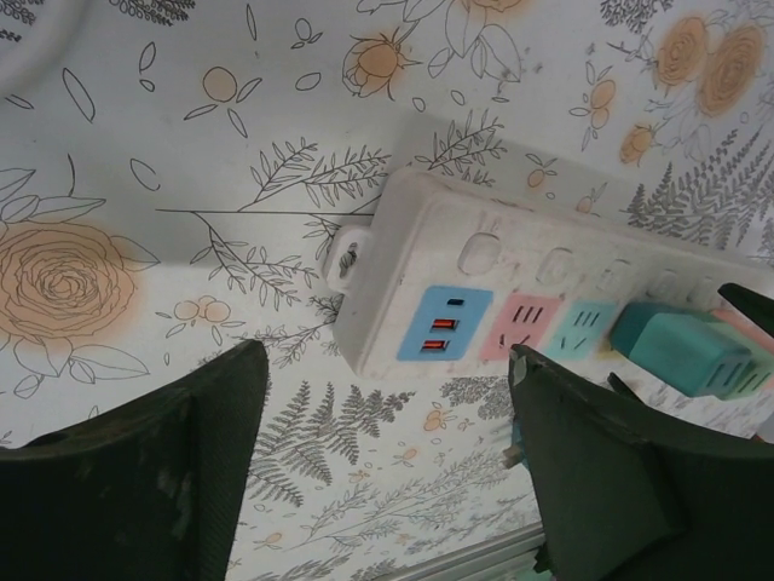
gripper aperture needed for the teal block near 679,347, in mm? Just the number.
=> 33
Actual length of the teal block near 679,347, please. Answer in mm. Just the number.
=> 49
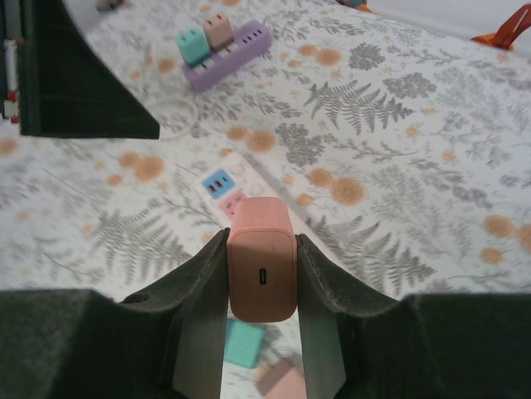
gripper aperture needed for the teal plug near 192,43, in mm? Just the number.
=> 44
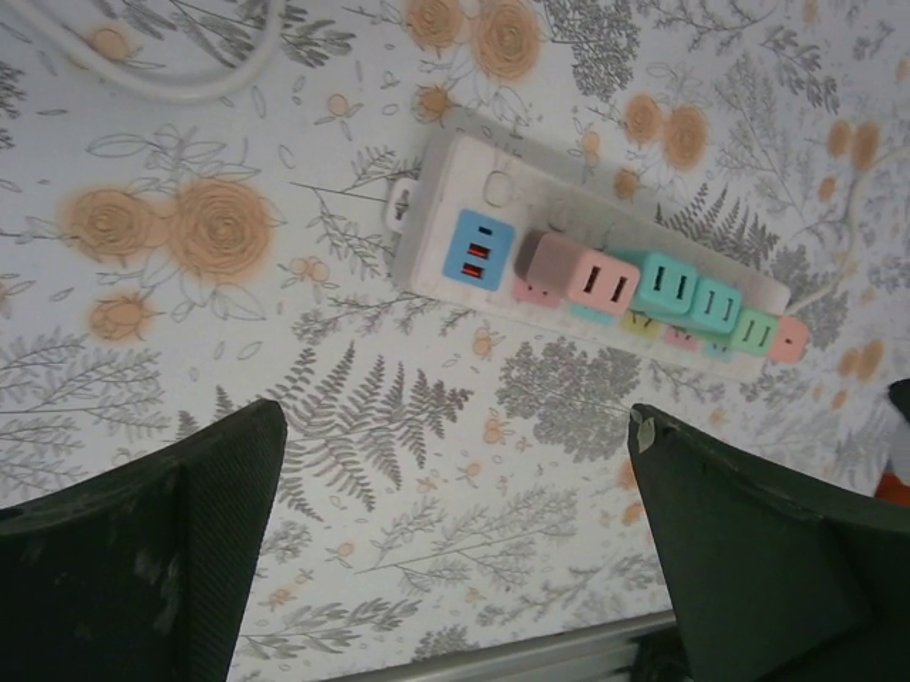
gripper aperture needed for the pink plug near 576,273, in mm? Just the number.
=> 25
